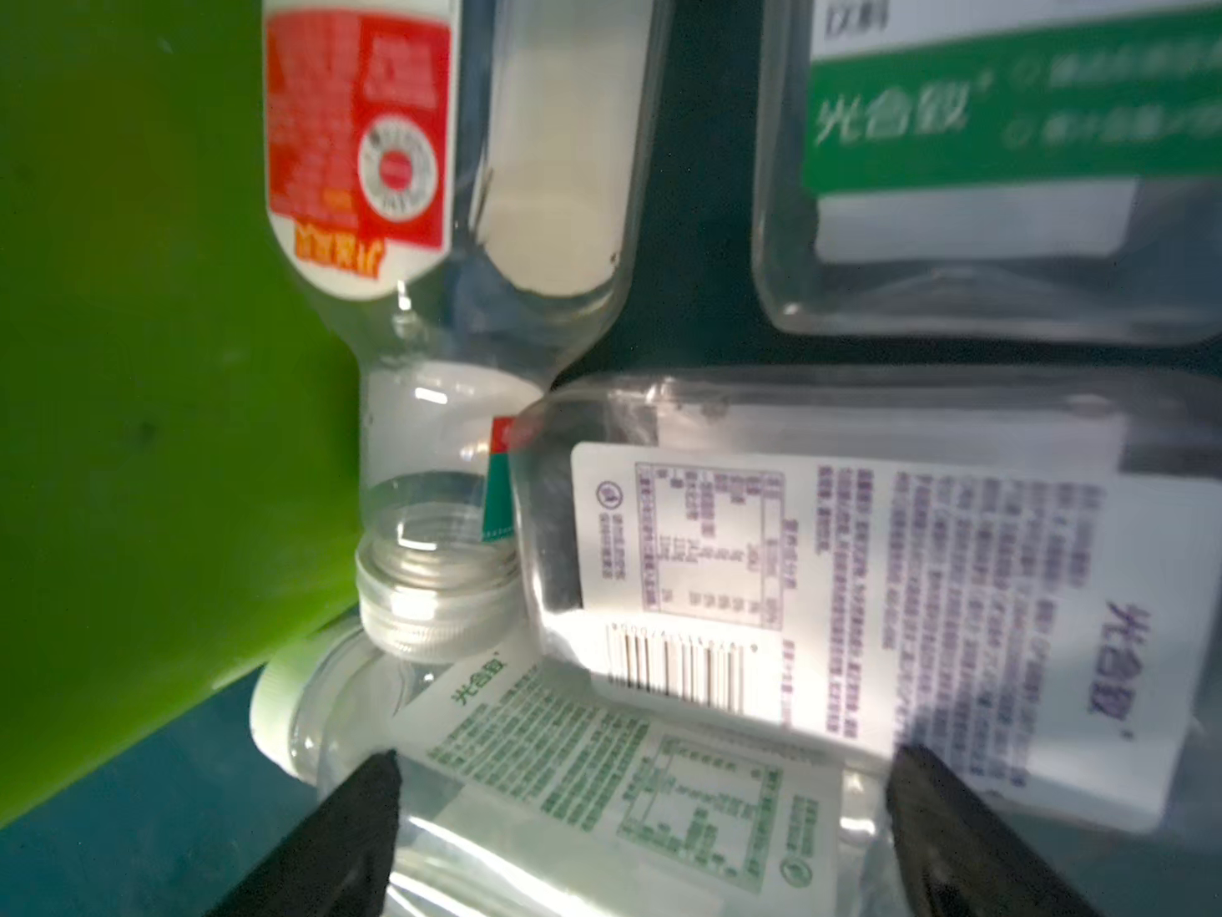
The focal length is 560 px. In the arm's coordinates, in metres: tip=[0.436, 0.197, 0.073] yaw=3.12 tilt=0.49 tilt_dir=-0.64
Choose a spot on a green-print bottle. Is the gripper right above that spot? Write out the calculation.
Green-print bottle: pixel (603, 806)
Spot straight below the gripper: (635, 760)
Error right in the picture ≈ -0.003 m
Error up in the picture ≈ -0.006 m
Picture right, in the arm's axes = (cos(yaw), sin(yaw)) = (cos(3.12), sin(3.12)) = (-1.000, 0.022)
Picture up, in the arm's axes = (-sin(yaw), cos(yaw)) = (-0.022, -1.000)
Move = error right × picture right + error up × picture up = -0.003 × (-1.000, 0.022) + (-0.006) × (-0.022, -1.000) = (0.003, 0.006) m
Target = tip + move = (0.436, 0.197) + (0.003, 0.006) = (0.439, 0.203) m
Length of the move = √(0.003² + 0.006²) = 0.007 m
Lined up (within 0.02 m)? 0.007 < 0.02, so yes
